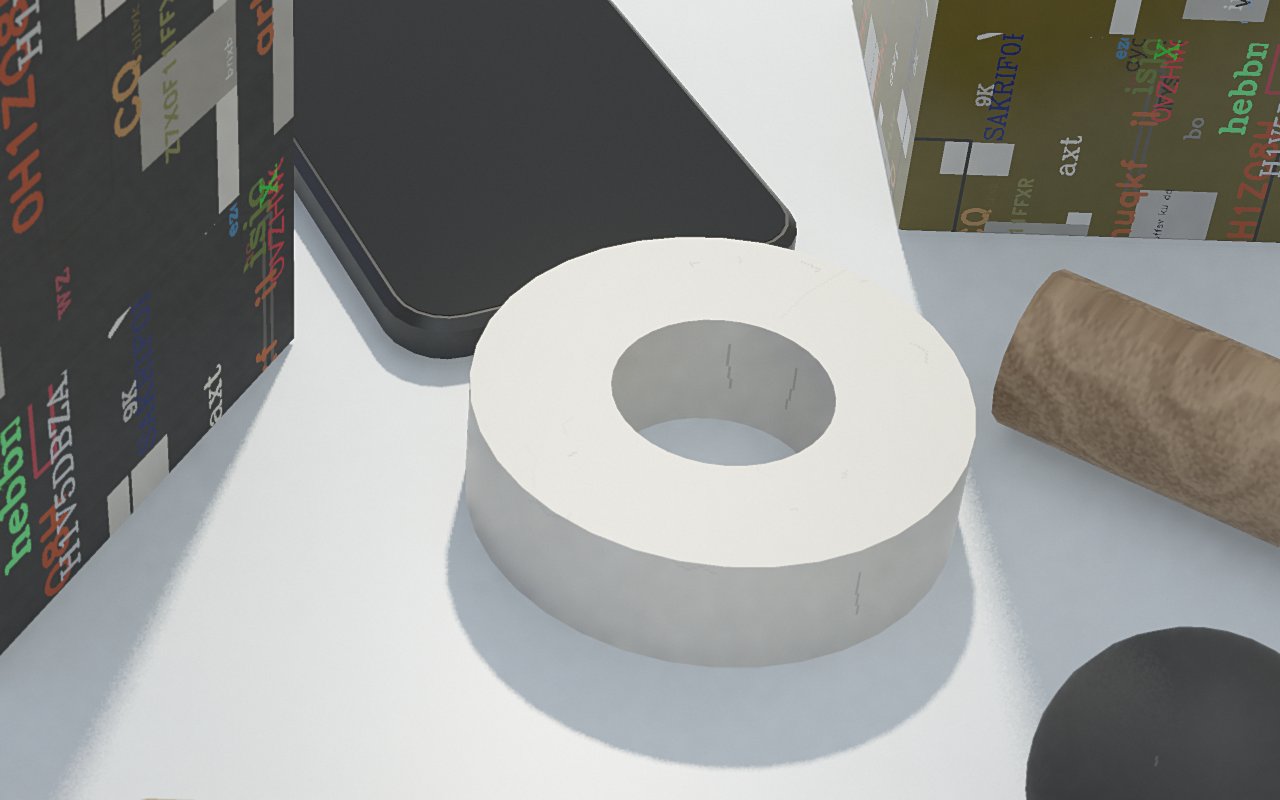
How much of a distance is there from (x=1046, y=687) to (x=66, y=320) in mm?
140

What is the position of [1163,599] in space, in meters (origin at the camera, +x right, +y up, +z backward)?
(0.074, -0.028, -0.384)

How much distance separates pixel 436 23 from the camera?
46.8 centimetres

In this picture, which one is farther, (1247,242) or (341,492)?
(1247,242)

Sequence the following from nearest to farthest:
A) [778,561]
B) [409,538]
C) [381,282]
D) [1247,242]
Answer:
[778,561]
[409,538]
[381,282]
[1247,242]

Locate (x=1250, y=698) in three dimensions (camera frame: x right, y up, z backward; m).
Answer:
(0.071, -0.035, -0.315)

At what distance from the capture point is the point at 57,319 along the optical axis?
34.1cm

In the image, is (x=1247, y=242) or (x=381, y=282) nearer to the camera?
(x=381, y=282)

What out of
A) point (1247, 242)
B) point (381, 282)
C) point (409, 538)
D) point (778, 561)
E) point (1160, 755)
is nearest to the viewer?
point (1160, 755)

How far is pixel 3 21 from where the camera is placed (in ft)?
1.004

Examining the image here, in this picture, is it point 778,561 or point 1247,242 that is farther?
point 1247,242

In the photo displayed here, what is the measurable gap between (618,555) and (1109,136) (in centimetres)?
12.7

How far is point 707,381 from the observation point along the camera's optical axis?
15.80 inches

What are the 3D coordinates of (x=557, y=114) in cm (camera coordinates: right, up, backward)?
(-1.4, 4.8, -45.0)

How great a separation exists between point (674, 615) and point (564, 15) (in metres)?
0.149

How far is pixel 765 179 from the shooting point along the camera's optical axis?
45.4 centimetres

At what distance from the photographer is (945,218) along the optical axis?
444 mm

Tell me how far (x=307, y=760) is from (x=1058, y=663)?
0.104 meters

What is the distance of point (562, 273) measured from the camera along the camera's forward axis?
39.9cm

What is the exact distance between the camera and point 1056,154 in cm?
43.7

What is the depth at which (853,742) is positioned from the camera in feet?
1.175

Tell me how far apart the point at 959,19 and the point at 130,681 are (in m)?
0.164

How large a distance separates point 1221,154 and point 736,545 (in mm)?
129
